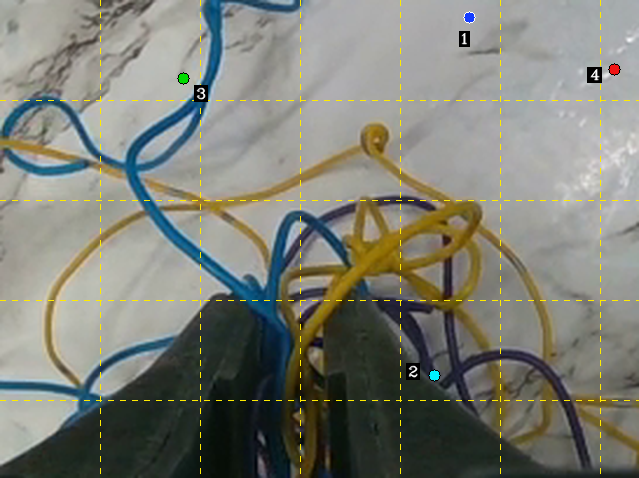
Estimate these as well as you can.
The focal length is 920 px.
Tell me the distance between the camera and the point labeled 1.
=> 19.9cm.
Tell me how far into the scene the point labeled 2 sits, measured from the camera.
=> 19.6cm.
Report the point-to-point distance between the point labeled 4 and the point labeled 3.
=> 9.9cm.
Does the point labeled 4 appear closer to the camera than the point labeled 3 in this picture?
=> Yes.
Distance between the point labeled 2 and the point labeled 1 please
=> 7.8cm.
